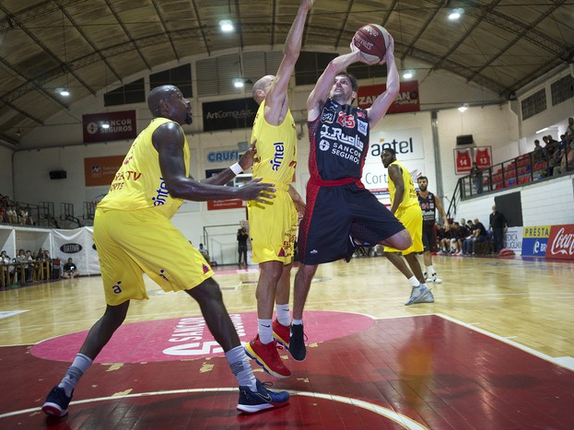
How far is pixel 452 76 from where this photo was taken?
27.7 m

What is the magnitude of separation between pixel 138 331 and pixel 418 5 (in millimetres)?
19808

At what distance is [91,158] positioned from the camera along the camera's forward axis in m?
28.6

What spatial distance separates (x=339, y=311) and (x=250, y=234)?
2931mm

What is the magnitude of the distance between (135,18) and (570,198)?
62.1 feet

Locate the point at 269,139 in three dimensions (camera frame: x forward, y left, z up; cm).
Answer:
(371, 13, 55)

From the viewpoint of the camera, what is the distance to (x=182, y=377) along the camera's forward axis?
351 centimetres

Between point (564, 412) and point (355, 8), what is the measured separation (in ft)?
74.9

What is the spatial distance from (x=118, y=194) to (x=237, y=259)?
81.2 feet

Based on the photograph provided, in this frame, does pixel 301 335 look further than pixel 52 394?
Yes

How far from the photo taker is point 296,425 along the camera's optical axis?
246cm

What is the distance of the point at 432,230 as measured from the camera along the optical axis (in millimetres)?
9012

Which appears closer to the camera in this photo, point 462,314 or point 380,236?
point 380,236

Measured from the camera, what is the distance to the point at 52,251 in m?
22.5

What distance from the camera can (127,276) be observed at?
2972 millimetres

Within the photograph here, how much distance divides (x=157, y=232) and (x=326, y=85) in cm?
175

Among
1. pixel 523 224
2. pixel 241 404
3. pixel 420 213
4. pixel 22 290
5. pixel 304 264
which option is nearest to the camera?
pixel 241 404

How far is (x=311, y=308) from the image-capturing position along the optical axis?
669cm

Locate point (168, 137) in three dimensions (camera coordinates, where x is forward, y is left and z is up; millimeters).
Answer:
(2814, 657, 428)

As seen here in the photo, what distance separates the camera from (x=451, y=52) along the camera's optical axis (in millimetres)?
24906

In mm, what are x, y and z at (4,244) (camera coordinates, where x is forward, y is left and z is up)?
(20486, 11329, -1182)

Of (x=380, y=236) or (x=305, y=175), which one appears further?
(x=305, y=175)

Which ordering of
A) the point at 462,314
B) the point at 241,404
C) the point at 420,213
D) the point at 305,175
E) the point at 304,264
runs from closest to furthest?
the point at 241,404 < the point at 304,264 < the point at 462,314 < the point at 420,213 < the point at 305,175
